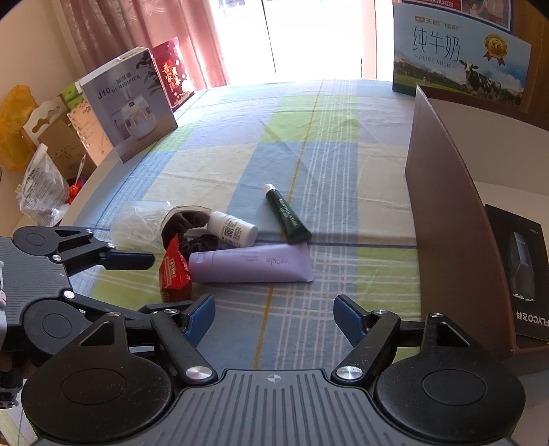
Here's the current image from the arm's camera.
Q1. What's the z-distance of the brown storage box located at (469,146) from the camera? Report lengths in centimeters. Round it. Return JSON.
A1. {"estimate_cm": 21}

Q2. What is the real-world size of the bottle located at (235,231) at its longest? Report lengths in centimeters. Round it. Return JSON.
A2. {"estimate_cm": 5}

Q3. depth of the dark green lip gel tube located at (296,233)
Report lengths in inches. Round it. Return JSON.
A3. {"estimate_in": 9}

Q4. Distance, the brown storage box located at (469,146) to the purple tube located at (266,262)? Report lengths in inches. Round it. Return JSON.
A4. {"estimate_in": 10}

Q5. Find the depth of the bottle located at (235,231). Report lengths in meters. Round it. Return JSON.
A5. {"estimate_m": 0.24}

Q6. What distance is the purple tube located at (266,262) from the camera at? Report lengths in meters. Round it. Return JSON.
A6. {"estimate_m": 0.22}

